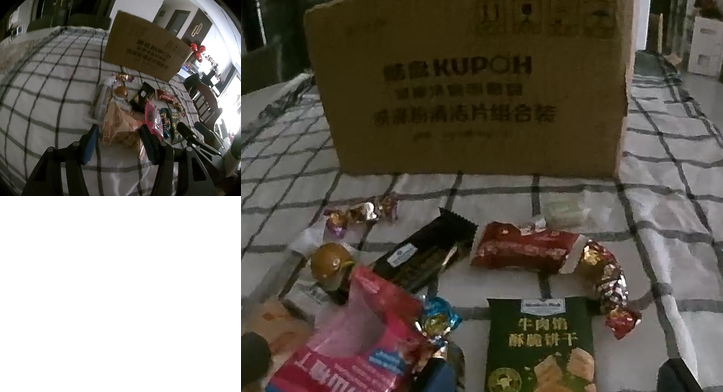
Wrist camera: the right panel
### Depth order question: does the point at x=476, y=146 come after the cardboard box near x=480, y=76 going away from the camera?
Yes.

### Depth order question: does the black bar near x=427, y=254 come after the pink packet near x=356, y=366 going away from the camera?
Yes.

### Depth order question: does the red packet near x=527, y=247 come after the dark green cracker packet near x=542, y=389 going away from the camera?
Yes.

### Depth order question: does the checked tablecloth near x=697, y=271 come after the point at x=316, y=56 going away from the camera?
No.

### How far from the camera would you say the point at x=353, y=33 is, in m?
Roughly 0.228 metres.

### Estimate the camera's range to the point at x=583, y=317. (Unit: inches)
Roughly 6.0 inches.

